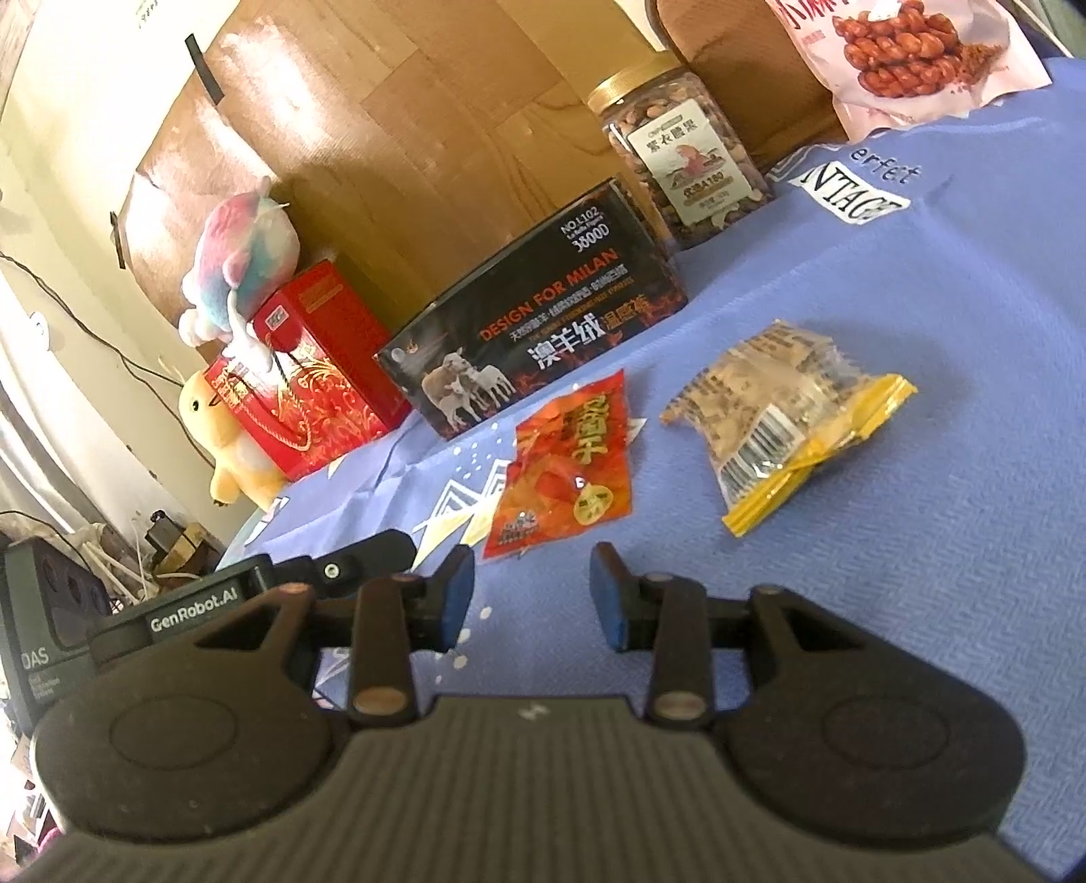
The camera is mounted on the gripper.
Which way, right or left, should the robot turn its wrist to bring the thin packet @ (x=782, y=403) to the middle of the picture?
1. left
2. right
Answer:
2
Would an on-camera flash light the thin packet @ (x=782, y=403) more strongly than the jar?
1. no
2. yes
Answer:
2
In the camera image, which one lacks the other on its right side: the small red-orange snack packet @ (x=567, y=482) or the thin packet @ (x=782, y=403)?
1. the thin packet
2. the small red-orange snack packet
Answer:
1
Would a line sliding down from the top of the photo reach the thin packet @ (x=782, y=403) before the jar?
1. yes
2. no
Answer:
2
